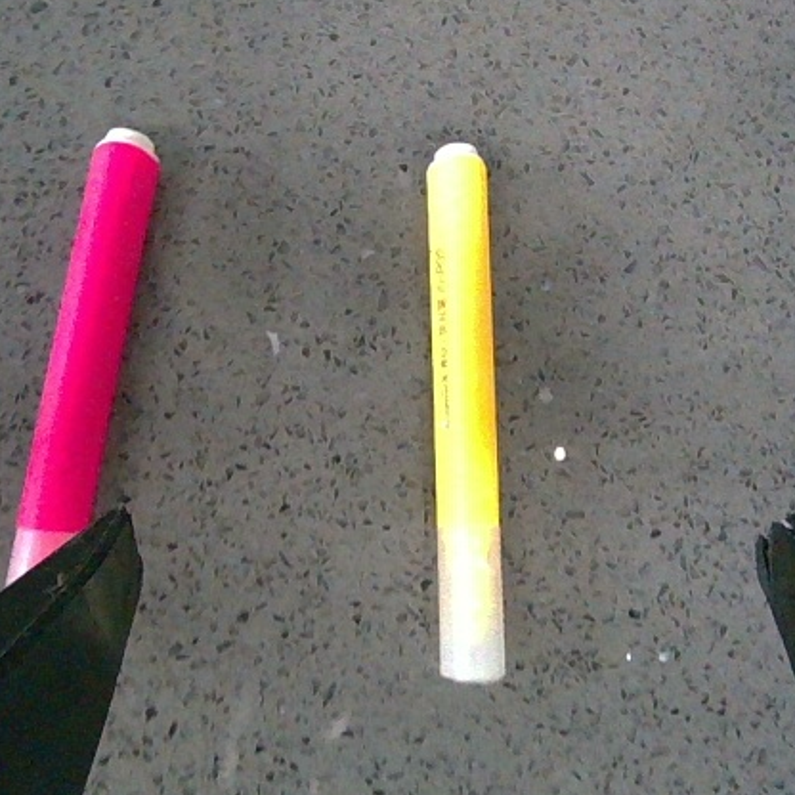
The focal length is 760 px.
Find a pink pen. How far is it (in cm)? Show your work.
Pixel: (106, 253)
Opposite edges: (53, 352), (118, 365)
Size in the image = sqrt((118 - 53)^2 + (365 - 352)^2) = 66 px
Actual size: about 1.5 cm
Depth = focal length * actual size / size in the image = 760 * 1.5 / 66 = 17.3 cm
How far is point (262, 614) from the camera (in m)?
0.176
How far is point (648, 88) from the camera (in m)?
0.216
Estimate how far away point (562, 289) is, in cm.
20.1
